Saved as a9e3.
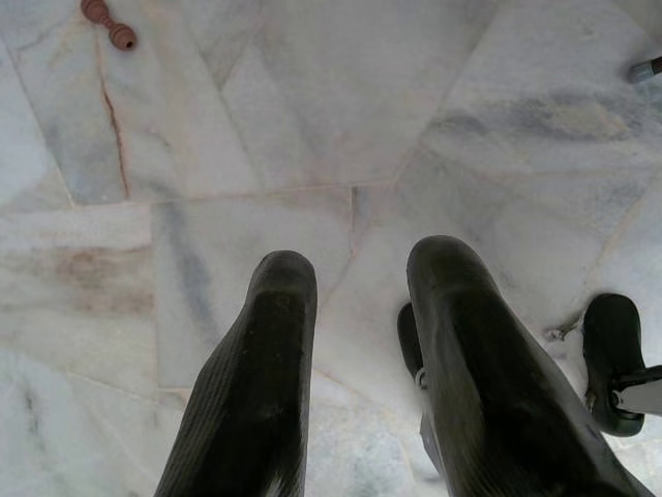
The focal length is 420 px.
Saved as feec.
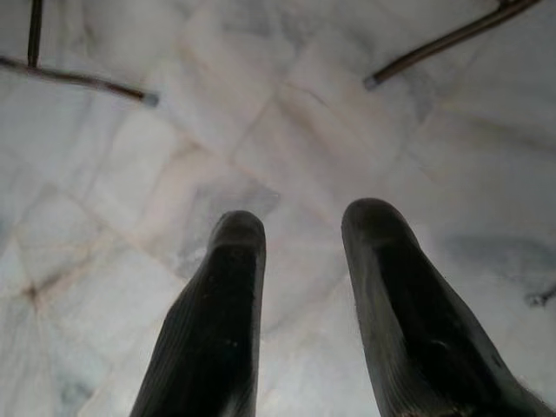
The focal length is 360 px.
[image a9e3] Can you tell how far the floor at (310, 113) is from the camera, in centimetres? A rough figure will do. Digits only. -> 66
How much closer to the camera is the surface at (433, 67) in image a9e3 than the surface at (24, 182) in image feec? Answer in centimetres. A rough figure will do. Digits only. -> 19
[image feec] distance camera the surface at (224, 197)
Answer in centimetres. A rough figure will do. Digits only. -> 70
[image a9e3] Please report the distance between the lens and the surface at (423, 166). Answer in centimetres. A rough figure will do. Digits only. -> 63
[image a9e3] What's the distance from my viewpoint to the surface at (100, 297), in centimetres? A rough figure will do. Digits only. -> 70
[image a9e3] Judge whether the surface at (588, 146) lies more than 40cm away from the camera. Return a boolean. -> True
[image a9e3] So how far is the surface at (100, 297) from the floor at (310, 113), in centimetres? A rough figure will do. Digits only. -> 46
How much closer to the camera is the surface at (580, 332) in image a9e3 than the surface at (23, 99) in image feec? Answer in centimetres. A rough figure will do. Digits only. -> 25
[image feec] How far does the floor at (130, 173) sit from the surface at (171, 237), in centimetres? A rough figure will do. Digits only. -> 18
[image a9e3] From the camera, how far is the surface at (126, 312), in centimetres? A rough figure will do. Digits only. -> 70
